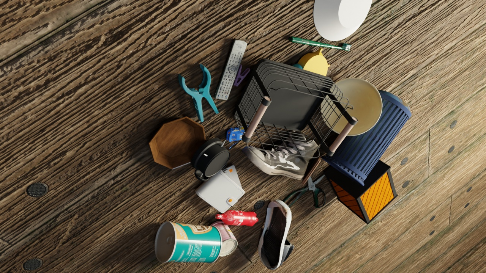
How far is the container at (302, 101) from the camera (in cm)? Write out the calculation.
Opposite edges: (243, 94), (352, 128)
Real size parallel to the image plane: about 25.6 cm
Size in the image = sqrt((352 - 243)^2 + (128 - 94)^2) = 114 px
Focal length: about 350 px
Distance = focal length * real size / size in the image = 350 * 25.6 / 114 = 78.6 cm
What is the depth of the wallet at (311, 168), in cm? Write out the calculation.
Opposite edges: (320, 155), (302, 182)
Real size parallel to the image plane: about 9.4 cm
Size in the image = sqrt((320 - 302)^2 + (182 - 155)^2) = 32 px
Distance = focal length * real size / size in the image = 350 * 9.4 / 32 = 102.8 cm
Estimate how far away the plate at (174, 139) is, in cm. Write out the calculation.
Opposite edges: (193, 119), (160, 164)
Real size parallel to the image plane: about 12.3 cm
Size in the image = sqrt((193 - 160)^2 + (164 - 119)^2) = 56 px
Distance = focal length * real size / size in the image = 350 * 12.3 / 56 = 76.9 cm
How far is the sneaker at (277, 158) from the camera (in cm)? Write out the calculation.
Opposite edges: (242, 150), (317, 150)
Real size parallel to the image plane: about 19.4 cm
Size in the image = 317 - 242 = 75 px
Distance = focal length * real size / size in the image = 350 * 19.4 / 75 = 90.5 cm
